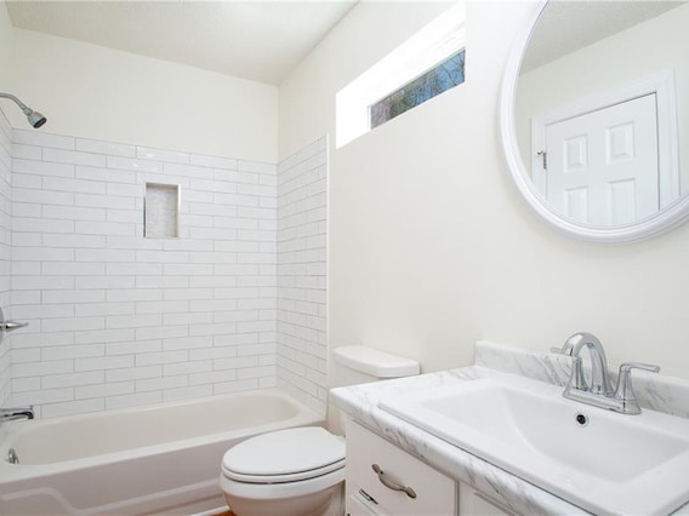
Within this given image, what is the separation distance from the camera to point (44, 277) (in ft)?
8.12

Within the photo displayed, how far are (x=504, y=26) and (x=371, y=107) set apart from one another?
43.4 inches

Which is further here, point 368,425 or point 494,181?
point 494,181

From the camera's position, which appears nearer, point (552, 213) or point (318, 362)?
point (552, 213)

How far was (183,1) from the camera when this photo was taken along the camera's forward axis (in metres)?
2.16

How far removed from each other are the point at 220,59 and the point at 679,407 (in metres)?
2.96

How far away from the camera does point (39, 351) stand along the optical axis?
2459 mm

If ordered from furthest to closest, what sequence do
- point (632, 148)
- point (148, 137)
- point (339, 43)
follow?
point (148, 137) → point (339, 43) → point (632, 148)

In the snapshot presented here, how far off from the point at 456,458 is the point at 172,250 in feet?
8.20

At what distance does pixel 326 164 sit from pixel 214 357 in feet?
5.08

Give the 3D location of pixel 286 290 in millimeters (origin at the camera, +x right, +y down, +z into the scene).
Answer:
(-409, 229, 2973)

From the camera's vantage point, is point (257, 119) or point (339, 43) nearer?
point (339, 43)

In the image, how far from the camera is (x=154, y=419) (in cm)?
266

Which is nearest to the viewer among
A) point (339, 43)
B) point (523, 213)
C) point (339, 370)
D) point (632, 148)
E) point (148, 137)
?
point (632, 148)

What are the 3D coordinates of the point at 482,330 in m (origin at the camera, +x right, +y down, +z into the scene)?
(0.46, 0.24, 1.39)

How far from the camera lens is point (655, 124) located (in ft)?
3.08

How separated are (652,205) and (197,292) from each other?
2.60 metres

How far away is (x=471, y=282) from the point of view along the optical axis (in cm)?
144

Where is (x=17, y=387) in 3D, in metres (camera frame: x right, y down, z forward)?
(-1.87, 0.74, 2.41)

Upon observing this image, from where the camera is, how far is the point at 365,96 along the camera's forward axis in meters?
2.34

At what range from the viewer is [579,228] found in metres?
1.09

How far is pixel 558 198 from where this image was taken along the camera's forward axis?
114cm

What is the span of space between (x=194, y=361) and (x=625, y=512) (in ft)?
8.93
